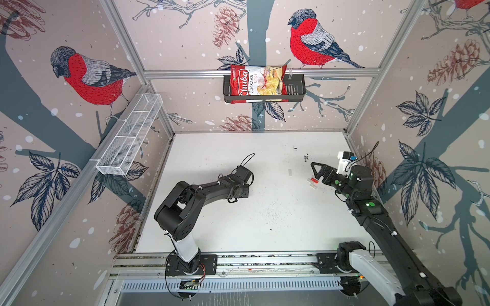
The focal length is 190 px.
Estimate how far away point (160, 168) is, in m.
1.118
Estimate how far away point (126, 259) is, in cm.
77.5
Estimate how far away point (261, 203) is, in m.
0.921
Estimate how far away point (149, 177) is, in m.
1.033
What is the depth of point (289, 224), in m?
0.860
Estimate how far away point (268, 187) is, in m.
0.977
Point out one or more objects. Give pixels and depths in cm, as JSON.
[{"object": "white wire mesh shelf", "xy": [127, 141], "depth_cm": 77.0}]
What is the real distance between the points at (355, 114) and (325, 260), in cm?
85.1
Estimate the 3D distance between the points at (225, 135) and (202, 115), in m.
0.200
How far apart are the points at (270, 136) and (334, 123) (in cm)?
43.0
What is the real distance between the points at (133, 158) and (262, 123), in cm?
76.9
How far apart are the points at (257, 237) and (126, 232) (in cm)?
58.8
